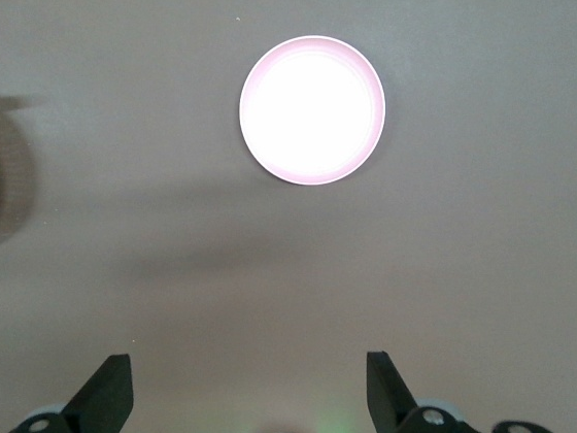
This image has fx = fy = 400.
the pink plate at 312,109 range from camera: 548 millimetres
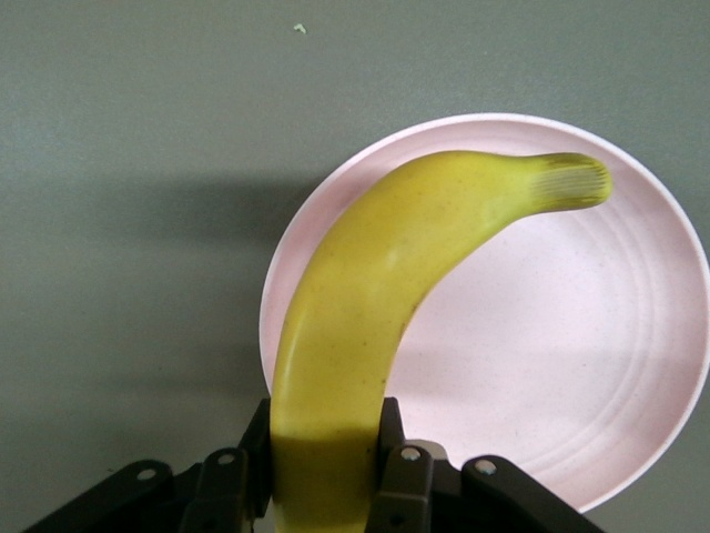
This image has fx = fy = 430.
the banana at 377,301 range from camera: 113 millimetres
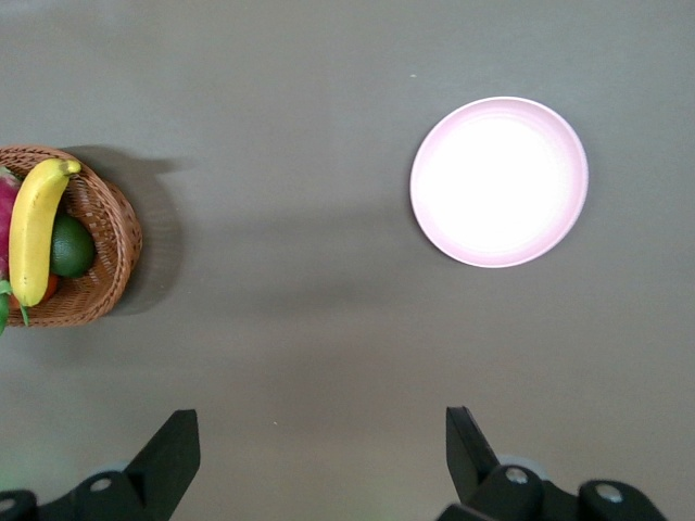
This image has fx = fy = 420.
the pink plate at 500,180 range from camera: 495 millimetres
